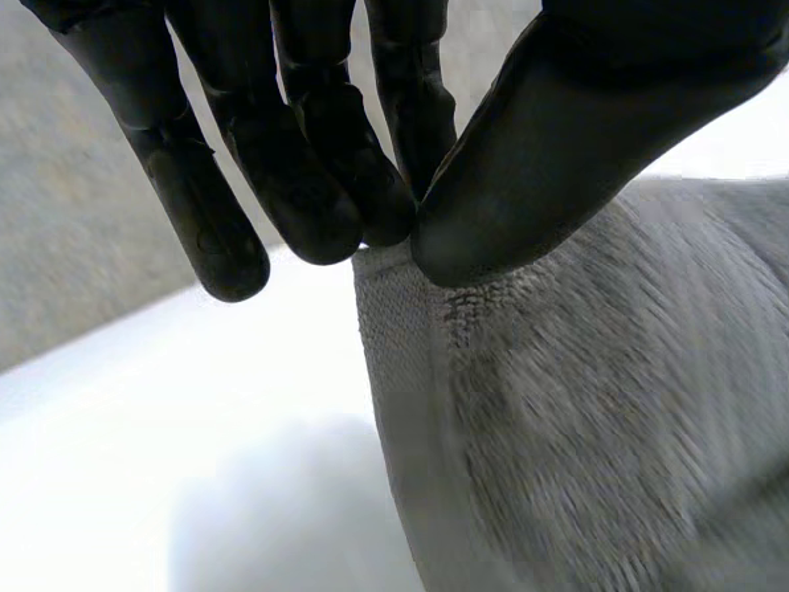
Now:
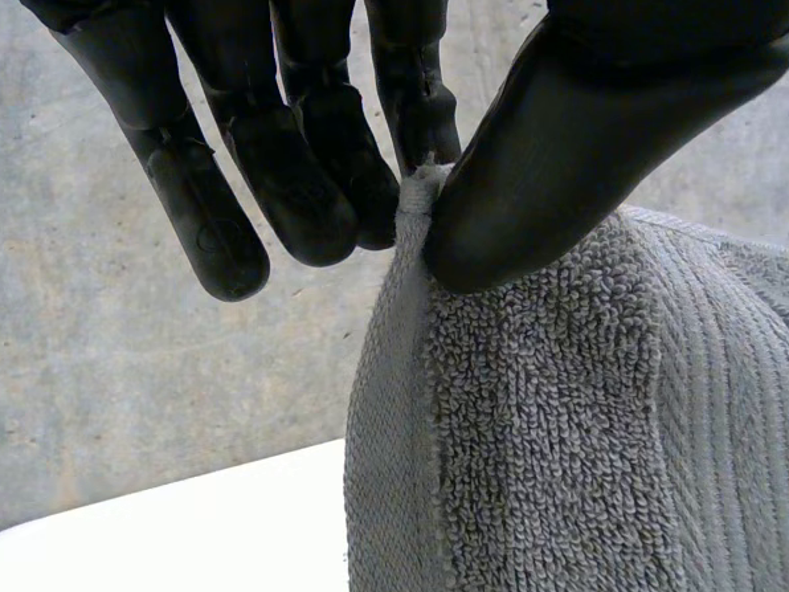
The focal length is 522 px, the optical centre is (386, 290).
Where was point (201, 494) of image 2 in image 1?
[82, 350]
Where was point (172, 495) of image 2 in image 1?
[57, 357]
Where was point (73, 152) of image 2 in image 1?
out of view
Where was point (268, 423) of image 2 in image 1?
[128, 283]
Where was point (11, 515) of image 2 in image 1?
out of view
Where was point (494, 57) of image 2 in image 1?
out of view
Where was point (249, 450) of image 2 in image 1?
[118, 308]
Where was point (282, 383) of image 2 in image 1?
[131, 247]
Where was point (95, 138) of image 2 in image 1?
out of view
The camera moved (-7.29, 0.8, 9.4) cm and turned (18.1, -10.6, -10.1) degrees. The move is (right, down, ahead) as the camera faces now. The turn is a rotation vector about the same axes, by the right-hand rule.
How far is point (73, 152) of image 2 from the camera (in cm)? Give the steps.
Match in image 1: out of view, so can't triangulate
Depth by eye ≈ 45.8 cm
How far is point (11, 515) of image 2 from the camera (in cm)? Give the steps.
Match in image 1: out of view, so can't triangulate
Depth by eye ≈ 44.0 cm
